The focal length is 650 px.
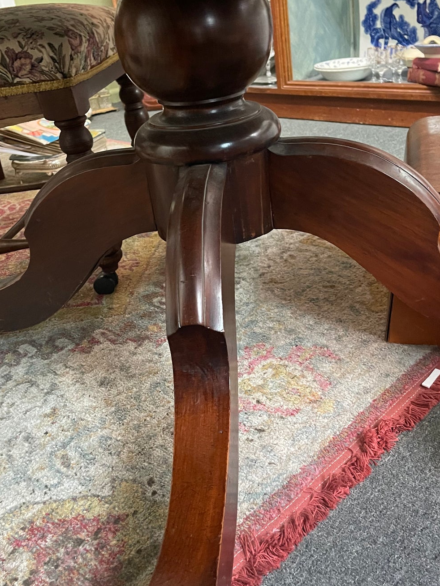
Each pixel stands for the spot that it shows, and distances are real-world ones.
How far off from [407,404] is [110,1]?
9.02ft

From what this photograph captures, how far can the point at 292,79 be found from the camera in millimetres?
2131

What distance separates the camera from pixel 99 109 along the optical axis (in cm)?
269

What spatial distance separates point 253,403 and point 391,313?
0.73 ft

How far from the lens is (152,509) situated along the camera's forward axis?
2.16 feet

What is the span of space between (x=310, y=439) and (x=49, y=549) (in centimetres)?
29

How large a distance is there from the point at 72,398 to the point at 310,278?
445mm

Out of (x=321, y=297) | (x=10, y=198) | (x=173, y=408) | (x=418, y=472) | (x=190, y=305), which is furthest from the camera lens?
(x=10, y=198)

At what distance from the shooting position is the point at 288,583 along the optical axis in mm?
563

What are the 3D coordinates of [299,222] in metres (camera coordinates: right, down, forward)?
(0.09, -0.08, 0.77)

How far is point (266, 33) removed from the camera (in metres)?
0.66

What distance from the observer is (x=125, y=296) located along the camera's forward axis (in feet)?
3.70

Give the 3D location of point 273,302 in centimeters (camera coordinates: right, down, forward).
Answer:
(9, 1, 103)

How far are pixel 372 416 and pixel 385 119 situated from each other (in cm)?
141

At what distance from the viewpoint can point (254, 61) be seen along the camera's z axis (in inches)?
26.0

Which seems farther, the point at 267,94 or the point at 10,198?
the point at 267,94

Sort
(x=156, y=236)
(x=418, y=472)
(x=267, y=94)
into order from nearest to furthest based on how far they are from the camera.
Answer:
(x=418, y=472)
(x=156, y=236)
(x=267, y=94)

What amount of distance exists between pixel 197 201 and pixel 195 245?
0.06m

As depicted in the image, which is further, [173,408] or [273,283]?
[273,283]

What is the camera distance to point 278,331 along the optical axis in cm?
95

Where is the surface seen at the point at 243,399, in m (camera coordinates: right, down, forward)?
(0.03, 0.13, 0.80)

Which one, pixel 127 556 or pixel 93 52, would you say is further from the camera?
pixel 93 52

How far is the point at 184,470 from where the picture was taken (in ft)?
1.82
